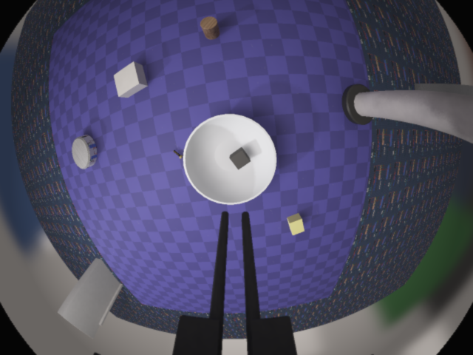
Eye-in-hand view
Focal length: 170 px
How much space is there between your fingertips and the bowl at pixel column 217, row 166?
20.1 cm.
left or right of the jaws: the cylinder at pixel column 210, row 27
Left.
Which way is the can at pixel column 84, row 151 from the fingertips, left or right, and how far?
36.7 cm left.
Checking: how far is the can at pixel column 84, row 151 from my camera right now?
28.1 cm.
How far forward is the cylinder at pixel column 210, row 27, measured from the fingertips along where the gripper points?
16.3 cm.
